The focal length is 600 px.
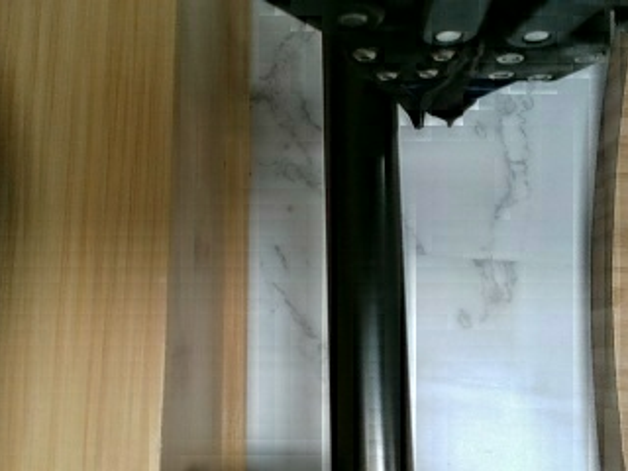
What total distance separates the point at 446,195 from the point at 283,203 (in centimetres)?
6.5

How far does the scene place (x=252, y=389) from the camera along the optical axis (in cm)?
23.1

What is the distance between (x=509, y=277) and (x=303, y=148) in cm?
9.6

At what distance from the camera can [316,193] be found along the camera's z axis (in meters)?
0.245

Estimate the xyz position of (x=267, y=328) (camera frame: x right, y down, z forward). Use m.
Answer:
(-0.018, 0.036, 0.235)

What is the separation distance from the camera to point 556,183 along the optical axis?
0.242 metres

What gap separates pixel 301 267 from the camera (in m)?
0.239

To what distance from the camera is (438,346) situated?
0.759 feet

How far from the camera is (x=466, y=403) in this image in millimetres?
227

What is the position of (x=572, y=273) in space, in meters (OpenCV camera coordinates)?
(0.099, 0.015, 0.234)

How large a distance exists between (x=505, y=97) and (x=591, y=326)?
3.82 inches

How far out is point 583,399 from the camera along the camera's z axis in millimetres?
225

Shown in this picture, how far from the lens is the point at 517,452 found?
22.3 cm

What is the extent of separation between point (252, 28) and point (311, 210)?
8.4 cm

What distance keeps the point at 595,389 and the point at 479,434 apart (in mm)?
45

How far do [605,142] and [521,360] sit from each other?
0.091 metres

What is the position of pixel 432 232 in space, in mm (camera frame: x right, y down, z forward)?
(47, -1, 240)

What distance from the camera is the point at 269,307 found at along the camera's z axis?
0.237m
